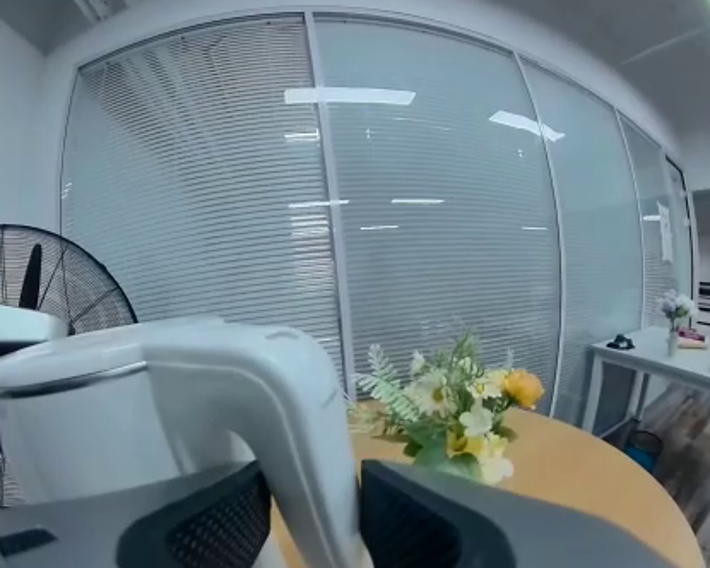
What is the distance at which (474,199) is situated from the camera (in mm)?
1006

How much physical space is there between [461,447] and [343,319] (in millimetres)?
737

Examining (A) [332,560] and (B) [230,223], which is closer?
(A) [332,560]

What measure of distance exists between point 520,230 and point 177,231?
4.442 feet

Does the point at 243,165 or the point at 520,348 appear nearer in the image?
the point at 243,165

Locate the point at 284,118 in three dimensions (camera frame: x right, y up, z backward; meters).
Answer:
(-0.234, 0.605, -0.854)

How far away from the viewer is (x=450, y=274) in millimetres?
986

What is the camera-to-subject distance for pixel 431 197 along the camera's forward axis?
967 millimetres

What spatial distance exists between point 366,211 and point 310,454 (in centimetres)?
90.2

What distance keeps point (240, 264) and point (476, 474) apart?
857 millimetres

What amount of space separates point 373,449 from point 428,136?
1.087m

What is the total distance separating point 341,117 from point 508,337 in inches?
43.73

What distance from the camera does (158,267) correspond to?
0.755 meters

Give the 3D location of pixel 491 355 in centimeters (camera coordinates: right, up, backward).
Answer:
(59.6, -28.8, -103.6)

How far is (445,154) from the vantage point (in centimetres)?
98.0

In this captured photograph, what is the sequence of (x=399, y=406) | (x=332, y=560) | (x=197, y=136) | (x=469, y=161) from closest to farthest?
(x=332, y=560), (x=399, y=406), (x=197, y=136), (x=469, y=161)

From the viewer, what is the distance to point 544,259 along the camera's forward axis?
3.571 ft

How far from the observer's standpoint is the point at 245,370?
73 mm

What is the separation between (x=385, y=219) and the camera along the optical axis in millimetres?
930

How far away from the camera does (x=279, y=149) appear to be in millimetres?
853

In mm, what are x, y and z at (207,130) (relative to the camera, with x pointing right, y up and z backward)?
(-503, 571, -791)

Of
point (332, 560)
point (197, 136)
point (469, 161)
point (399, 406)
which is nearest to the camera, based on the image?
point (332, 560)

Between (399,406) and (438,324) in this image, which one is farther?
(438,324)
